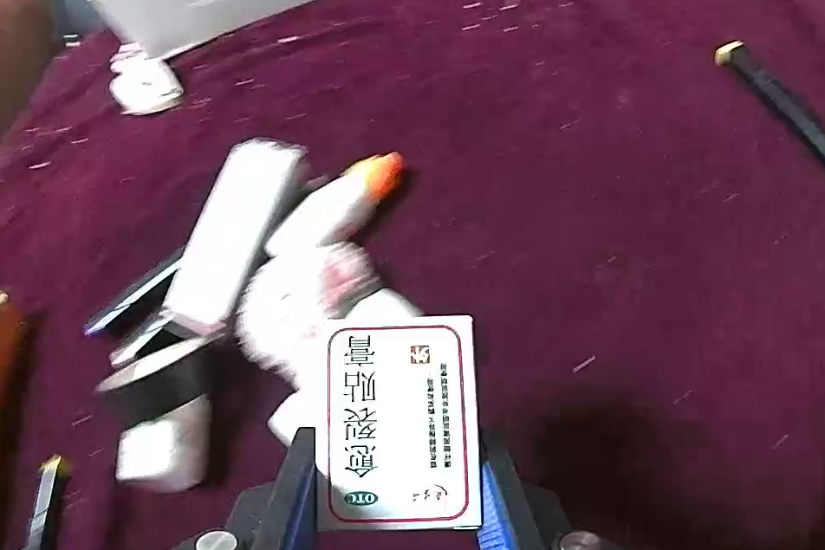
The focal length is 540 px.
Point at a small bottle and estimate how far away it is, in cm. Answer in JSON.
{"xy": [332, 212], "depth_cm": 24.1}
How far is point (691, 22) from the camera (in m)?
0.24
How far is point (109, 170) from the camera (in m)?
0.39
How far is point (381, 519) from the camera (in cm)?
10.1
